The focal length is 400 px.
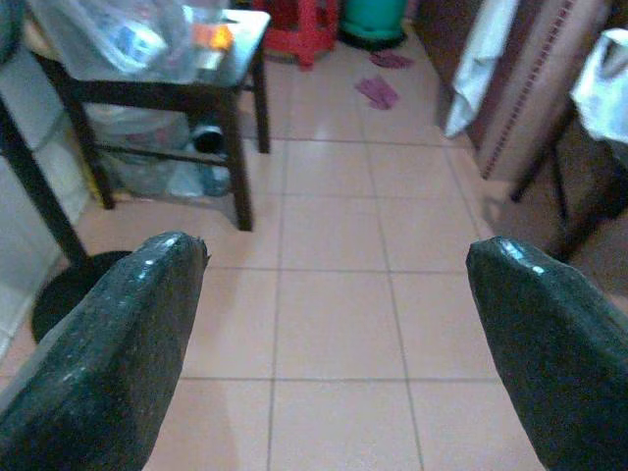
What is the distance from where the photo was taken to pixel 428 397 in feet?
2.628

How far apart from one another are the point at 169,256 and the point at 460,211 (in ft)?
3.787

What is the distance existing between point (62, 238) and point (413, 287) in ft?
2.474

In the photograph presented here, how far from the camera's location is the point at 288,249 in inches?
40.25

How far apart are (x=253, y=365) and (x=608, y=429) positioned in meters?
0.830

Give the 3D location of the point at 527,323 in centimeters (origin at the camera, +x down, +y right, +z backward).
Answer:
(1.8, 4.1, -7.6)

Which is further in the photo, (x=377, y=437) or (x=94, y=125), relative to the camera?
(x=94, y=125)

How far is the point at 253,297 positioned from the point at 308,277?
0.141 meters

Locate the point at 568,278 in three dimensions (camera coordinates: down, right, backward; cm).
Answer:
(0.9, 4.6, -7.2)

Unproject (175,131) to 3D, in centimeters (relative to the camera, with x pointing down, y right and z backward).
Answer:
(-24.7, -35.0, -99.8)

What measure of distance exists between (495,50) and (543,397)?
1.272m

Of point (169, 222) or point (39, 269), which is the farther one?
point (169, 222)

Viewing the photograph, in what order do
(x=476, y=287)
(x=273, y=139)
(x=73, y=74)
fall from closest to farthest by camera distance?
(x=476, y=287), (x=73, y=74), (x=273, y=139)

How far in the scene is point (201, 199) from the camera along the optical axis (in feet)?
3.706

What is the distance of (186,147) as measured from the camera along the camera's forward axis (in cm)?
104.8

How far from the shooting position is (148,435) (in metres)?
0.071

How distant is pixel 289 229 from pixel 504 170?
2.263ft

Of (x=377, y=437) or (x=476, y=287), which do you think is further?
(x=377, y=437)

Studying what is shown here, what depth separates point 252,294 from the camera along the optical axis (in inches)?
36.73

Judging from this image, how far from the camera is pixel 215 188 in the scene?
111.1cm

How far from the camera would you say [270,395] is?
2.609 feet

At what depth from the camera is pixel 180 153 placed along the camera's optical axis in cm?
92.3

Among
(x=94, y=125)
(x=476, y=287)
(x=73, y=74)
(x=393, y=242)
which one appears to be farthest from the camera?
(x=393, y=242)
